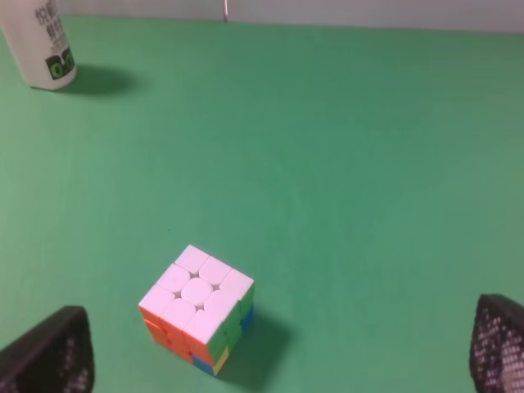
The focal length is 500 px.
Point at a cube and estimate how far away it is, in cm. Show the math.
Position in the image: (197, 309)
Opposite edges: (171, 350), (225, 263)
Span in the image = √((225 − 171)² + (350 − 263)²) = 102 px
Real span ≈ 7.4 cm
Distance from the camera = focal length × real span ÷ span in the image = 500 × 7.4 ÷ 102 = 36.3 cm
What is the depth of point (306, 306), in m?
0.391
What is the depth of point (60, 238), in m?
0.426
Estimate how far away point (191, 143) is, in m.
0.507
